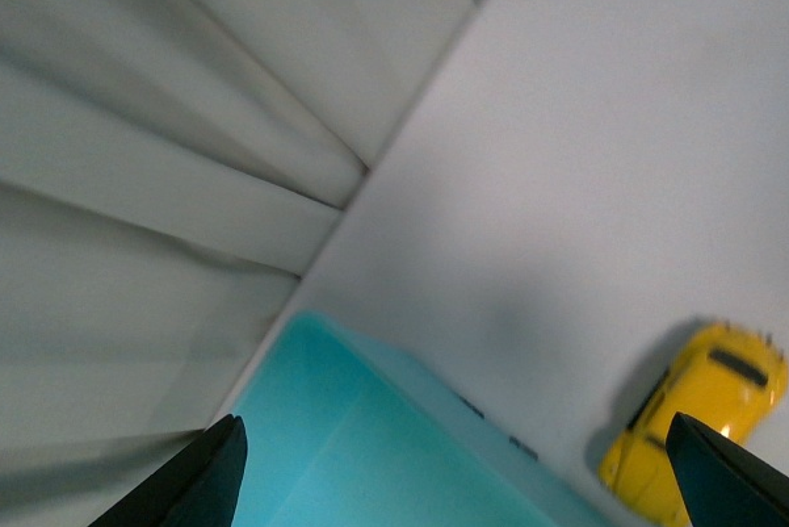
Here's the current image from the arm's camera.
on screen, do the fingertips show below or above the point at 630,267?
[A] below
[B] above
[A] below
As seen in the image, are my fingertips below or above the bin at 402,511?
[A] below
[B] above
[B] above
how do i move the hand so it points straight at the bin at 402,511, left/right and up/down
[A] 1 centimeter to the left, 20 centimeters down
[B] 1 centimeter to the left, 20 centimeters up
[A] 1 centimeter to the left, 20 centimeters down
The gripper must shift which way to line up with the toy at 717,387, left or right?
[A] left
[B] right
[B] right
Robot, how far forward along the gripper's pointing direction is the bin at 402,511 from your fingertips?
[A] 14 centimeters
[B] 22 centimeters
[A] 14 centimeters
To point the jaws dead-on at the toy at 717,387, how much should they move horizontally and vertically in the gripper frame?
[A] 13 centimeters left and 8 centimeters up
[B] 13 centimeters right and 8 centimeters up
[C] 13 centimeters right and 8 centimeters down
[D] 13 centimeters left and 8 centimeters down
[C] 13 centimeters right and 8 centimeters down
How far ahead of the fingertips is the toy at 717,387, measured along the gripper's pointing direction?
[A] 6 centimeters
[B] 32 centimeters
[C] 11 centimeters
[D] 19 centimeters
[C] 11 centimeters
